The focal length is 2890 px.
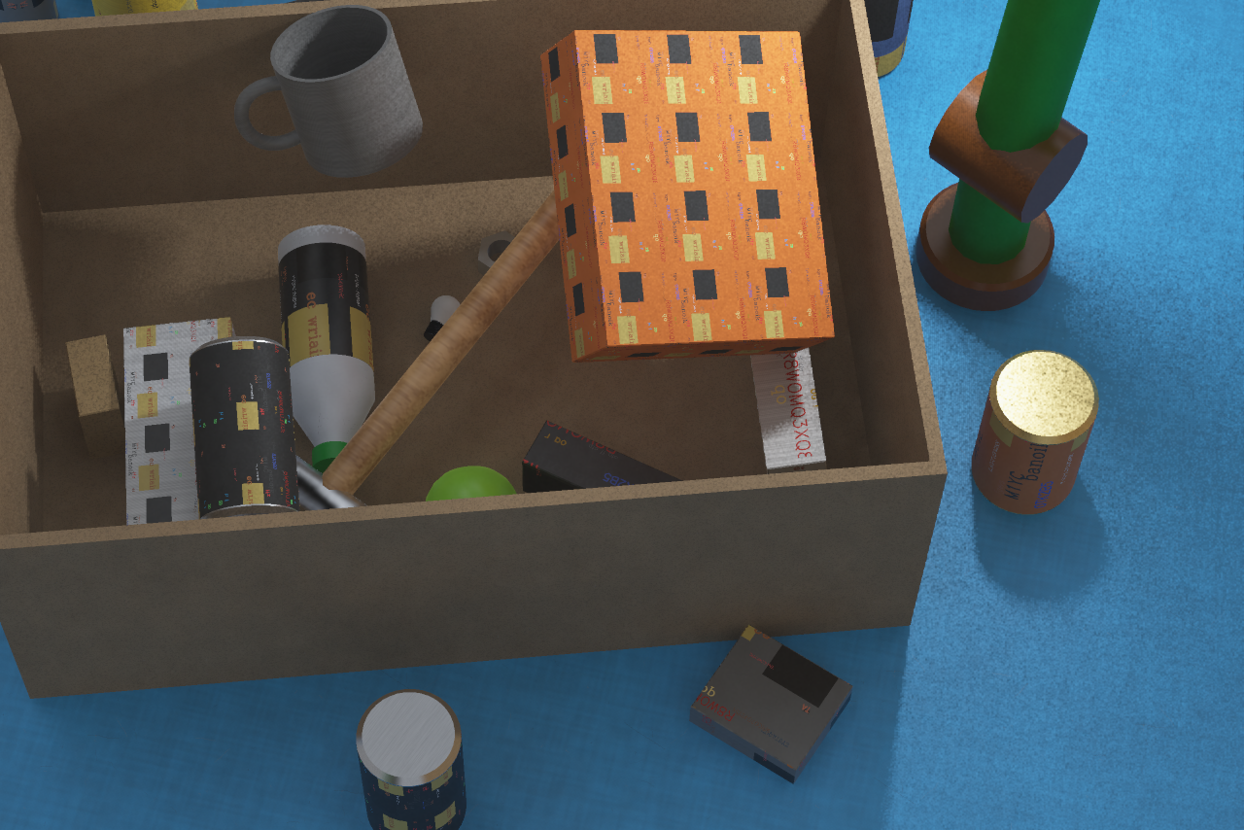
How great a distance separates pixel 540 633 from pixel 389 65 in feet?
1.286

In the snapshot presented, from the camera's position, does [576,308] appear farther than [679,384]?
No

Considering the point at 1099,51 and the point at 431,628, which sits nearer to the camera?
the point at 431,628

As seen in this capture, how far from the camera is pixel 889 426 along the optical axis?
1950 mm

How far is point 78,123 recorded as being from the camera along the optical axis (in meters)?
2.047

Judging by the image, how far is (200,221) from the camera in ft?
7.014

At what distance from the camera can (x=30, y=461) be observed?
77.66 inches

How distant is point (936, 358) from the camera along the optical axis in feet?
6.875

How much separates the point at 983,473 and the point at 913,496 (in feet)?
0.686

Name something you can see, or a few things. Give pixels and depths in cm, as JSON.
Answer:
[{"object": "box", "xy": [97, 396], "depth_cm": 199.1}, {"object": "can", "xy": [1034, 432], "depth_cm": 194.0}]

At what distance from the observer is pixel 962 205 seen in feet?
6.746

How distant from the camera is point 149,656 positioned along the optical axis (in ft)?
6.272

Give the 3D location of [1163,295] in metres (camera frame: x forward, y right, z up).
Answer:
(2.125, 0.398, 0.087)

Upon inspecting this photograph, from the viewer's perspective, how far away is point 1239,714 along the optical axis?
6.435 feet

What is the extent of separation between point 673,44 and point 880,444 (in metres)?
0.315

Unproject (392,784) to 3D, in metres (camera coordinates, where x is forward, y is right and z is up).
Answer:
(1.799, -0.143, -0.230)

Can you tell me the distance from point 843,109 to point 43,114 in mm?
563

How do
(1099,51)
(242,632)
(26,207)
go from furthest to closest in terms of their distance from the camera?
(1099,51) > (26,207) > (242,632)
